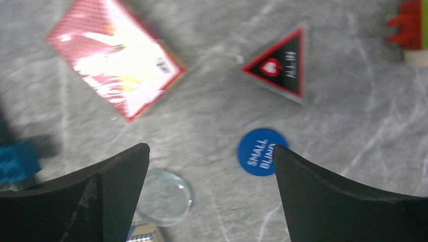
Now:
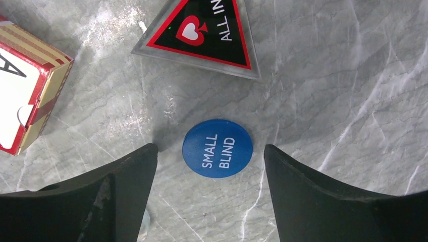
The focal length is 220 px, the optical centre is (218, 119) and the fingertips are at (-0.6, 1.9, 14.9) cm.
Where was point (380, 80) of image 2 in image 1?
[385, 124]
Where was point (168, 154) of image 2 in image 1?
[225, 148]
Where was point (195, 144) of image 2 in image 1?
[247, 144]
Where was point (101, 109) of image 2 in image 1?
[192, 105]
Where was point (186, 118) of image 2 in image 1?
[247, 124]
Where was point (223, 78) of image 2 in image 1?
[280, 101]
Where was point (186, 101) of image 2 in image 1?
[251, 112]
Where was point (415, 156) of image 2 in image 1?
[408, 189]
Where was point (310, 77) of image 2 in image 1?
[338, 112]
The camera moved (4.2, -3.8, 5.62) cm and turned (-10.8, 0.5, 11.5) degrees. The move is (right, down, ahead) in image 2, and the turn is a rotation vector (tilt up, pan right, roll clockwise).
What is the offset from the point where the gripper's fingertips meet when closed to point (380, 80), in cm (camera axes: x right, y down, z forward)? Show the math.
Match in image 1: (385, 124)
Lens distortion: small
Without the rotation = (385, 124) rotated by (10.8, -0.5, -11.5) degrees = (380, 48)
Disparity in y = 48 - 80 = -32 px
Pixels from centre = 48 - 119 = -71 px
Depth = (focal length * move down - pixels from centre * move ahead) / disparity = (220 * (-3.8) - (-71) * 5.62) / (-32) = (-836 - (-399.02)) / (-32) = -436.98 / (-32) = 13.7 cm
Right of the camera ≈ 10.3 cm
Down from the camera ≈ -2.5 cm
From the fingertips = (right, down, depth) - fingertips = (10.3, -2.5, 13.7) - (-0.6, 1.9, 14.9) = (10.9, -4.4, -1.2) cm
Between the fingers? no
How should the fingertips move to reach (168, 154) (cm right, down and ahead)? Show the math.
Match in image 1: (225, 148)
Lens distortion: small
Without the rotation = (225, 148) rotated by (10.8, -0.5, -11.5) degrees = (225, 105)
Disparity in x = 225 - 168 = 57 px
Pixels from centre = 225 - 218 = 7 px
Depth = (focal length * move right - pixels from centre * move ahead) / disparity = (220 * 4.2 - 7 * 5.62) / 57 = (924 - 39.34) / 57 = 884.66 / 57 = 15.5 cm
Right of the camera = (x - centre x) * depth / focal length = (168 - 218) * 15.5 / 220 = -3.5 cm
Down from the camera = (y - centre y) * depth / focal length = (154 - 119) * 15.5 / 220 = 2.5 cm
From the fingertips = (right, down, depth) - fingertips = (-3.5, 2.5, 15.5) - (-0.6, 1.9, 14.9) = (-2.9, 0.6, 0.6) cm
Between the fingers? maybe
